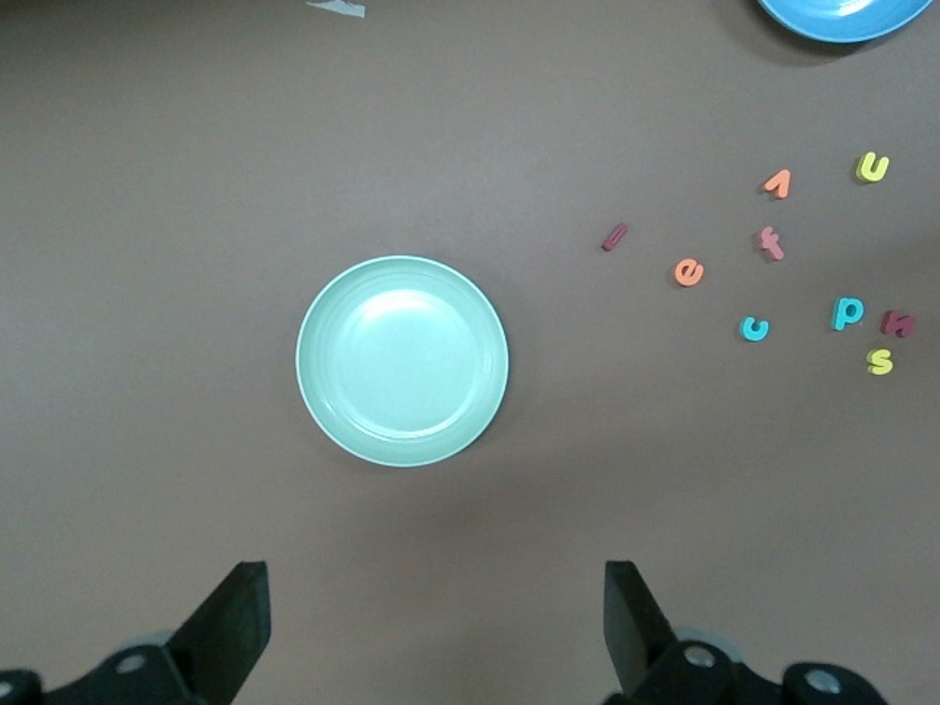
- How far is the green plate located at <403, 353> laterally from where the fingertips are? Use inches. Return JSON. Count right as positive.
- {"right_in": -2.3}
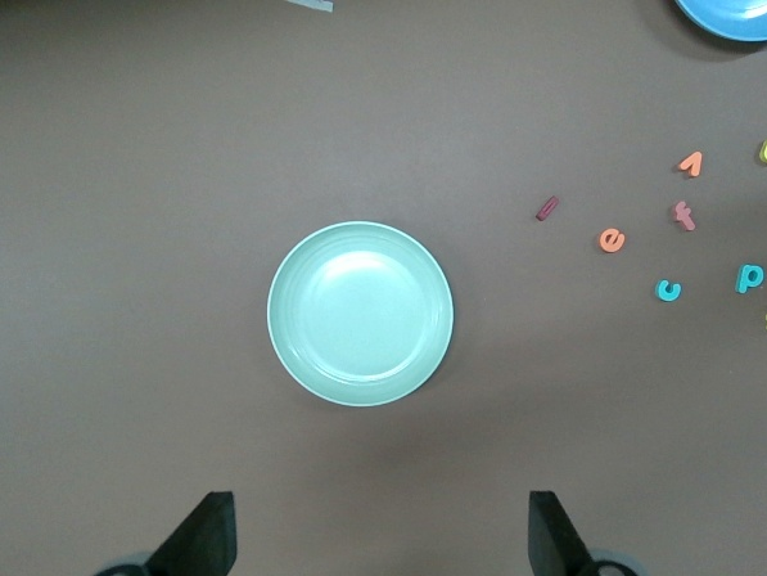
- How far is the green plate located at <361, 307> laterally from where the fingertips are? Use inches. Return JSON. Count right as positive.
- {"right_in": -1.9}
